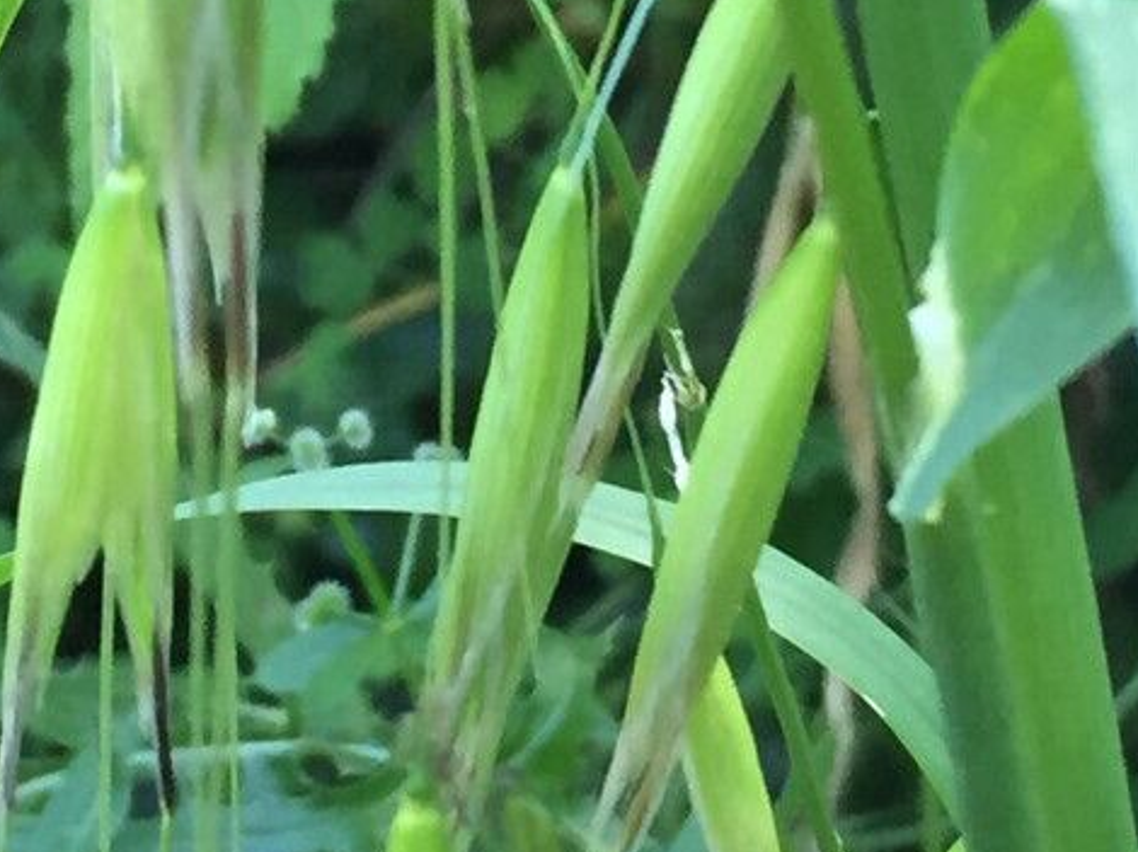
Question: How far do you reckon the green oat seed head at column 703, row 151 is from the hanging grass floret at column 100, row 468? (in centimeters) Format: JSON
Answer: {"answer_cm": 3}

